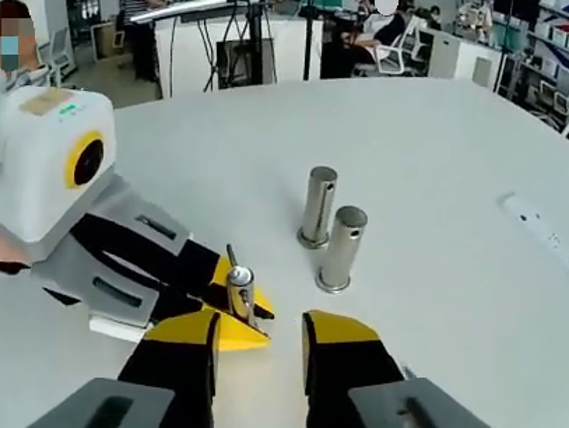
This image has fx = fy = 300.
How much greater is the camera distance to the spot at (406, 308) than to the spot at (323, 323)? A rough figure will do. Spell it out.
ten centimetres
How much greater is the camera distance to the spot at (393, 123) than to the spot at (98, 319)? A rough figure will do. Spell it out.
thirty-two centimetres
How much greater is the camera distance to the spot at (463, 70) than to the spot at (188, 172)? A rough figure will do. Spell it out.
two hundred twenty-five centimetres
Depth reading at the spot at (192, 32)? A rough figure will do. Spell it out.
one hundred sixty-one centimetres
